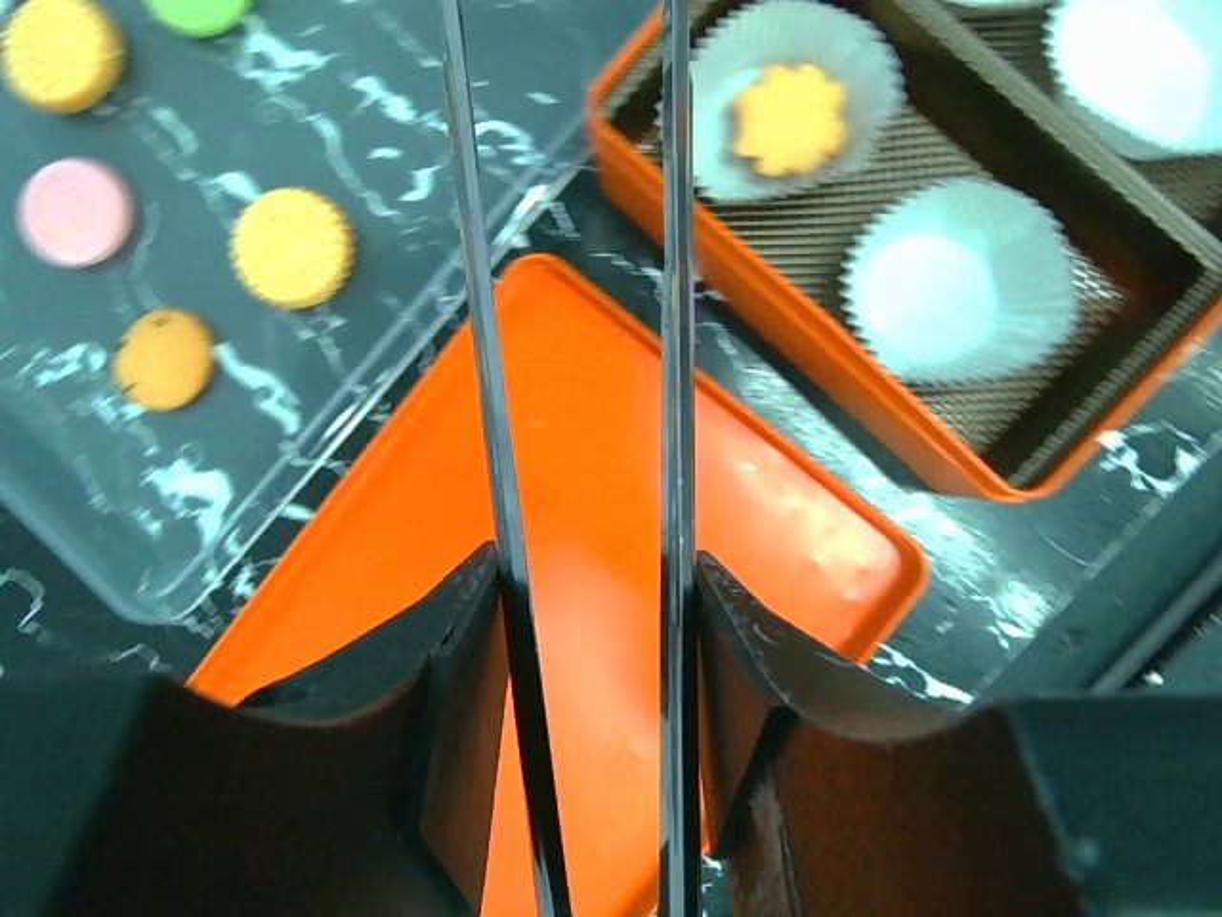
**In terms of actual size, which is smaller: the chip cookie at column 791, row 115 or the white paper liner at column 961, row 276?**
the chip cookie

**Is the width of the dotted cookie at column 163, row 358 too great for fingers that open to 17 millimetres?**
yes

**In the image, should the chip cookie at column 791, row 115 move up or down to reach the white paper liner?**
down

**Which side of the image should the dotted cookie at column 163, row 358 move toward to become horizontally centred?**
right

**Tell me the move, in the camera's own directions (left/right, up/down, forward/back), that brings the pink cookie at column 73, row 209 to where the dotted cookie at column 163, row 358 is. Report lengths in millimeters.**
right 41 millimetres, then down 64 millimetres, then back 4 millimetres

**Which horizontal direction in the frame leads the pink cookie at column 73, row 209 to the white paper liner?**
right

**The chip cookie at column 791, row 115 is where the pink cookie at column 73, row 209 has to end up. Which way does it move, left or right?**
right

